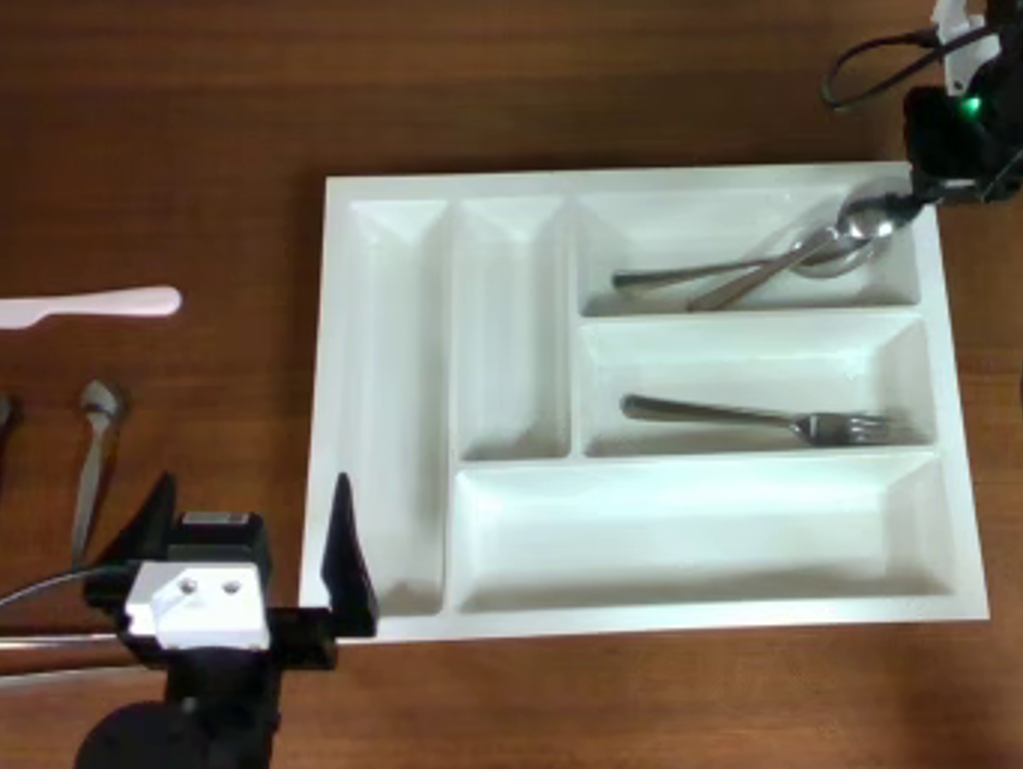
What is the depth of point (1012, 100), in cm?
79.5
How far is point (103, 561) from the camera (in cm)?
70.3
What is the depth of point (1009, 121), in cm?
81.3
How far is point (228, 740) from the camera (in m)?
0.665
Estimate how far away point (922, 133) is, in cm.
86.1
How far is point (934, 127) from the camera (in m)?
0.865
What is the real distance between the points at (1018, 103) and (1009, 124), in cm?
2.1
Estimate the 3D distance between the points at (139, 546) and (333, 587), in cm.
10.6
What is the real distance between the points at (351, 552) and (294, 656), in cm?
6.6
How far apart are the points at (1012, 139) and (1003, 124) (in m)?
0.013
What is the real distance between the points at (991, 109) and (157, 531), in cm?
54.1
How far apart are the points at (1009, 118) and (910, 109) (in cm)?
7.9
